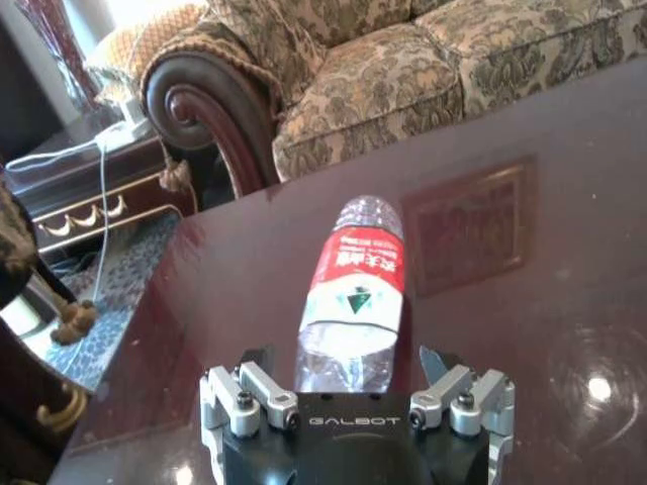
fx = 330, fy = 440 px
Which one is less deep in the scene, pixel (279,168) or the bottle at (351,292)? The bottle at (351,292).
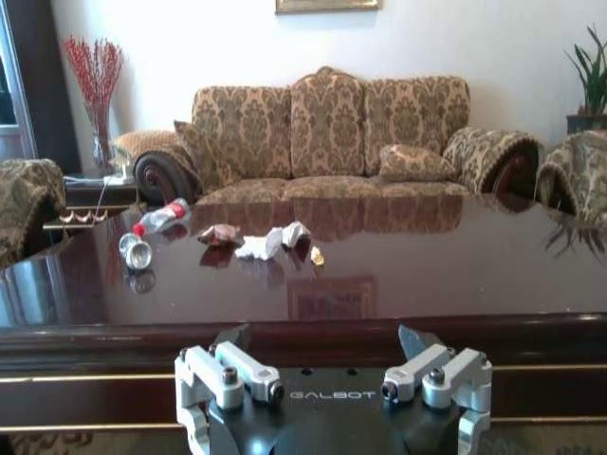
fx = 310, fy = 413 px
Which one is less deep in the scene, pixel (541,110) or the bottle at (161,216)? The bottle at (161,216).
